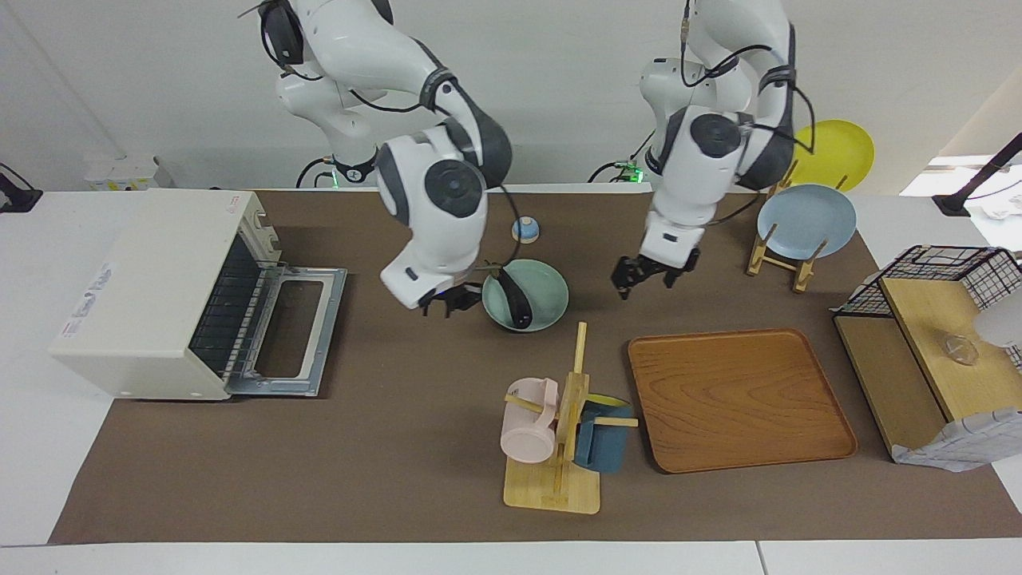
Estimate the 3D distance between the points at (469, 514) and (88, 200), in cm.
119.4
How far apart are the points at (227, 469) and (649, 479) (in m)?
0.725
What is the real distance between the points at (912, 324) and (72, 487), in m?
1.450
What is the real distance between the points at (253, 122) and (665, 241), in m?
1.639
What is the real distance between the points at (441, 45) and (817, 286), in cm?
127.4
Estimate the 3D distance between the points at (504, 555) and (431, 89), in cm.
70.5
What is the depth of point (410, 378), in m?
0.947
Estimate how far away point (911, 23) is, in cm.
156.3
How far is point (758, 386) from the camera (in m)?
0.943
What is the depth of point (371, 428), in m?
0.887
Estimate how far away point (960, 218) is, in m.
1.244
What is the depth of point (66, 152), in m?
1.817
